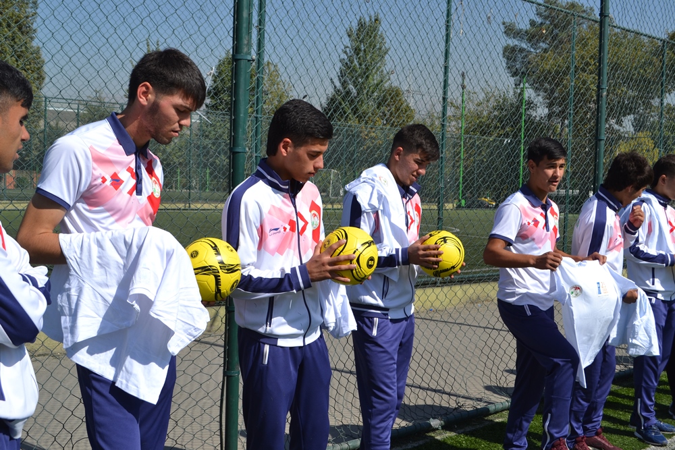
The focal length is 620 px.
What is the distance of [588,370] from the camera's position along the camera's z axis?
4.34 meters

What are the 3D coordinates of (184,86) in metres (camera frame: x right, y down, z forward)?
(-0.59, -0.54, 2.40)

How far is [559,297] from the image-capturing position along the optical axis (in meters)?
3.96

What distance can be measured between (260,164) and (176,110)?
55 centimetres

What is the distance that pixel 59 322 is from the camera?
7.39 feet

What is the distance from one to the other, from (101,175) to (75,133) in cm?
18

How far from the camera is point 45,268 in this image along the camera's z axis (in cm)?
192

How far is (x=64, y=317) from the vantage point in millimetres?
2160

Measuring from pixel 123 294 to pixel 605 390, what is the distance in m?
3.68

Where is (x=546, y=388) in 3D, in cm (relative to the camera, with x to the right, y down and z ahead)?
(131, 103, 387)

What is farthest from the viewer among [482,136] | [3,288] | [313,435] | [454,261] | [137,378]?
[482,136]

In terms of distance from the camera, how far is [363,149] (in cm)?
1035

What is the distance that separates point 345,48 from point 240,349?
255 centimetres

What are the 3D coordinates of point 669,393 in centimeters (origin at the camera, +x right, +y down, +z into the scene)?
(314, 159, 581)

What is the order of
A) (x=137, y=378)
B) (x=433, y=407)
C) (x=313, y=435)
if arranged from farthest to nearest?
(x=433, y=407)
(x=313, y=435)
(x=137, y=378)

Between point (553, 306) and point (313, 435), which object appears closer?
point (313, 435)

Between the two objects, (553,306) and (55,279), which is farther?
(553,306)

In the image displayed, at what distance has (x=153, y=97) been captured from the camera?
7.84 ft

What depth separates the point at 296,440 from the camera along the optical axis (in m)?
2.84

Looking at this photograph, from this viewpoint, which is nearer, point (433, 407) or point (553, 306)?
point (553, 306)

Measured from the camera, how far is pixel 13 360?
1790mm

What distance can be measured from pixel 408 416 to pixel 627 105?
4.44 metres

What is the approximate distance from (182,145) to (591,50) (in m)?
9.84
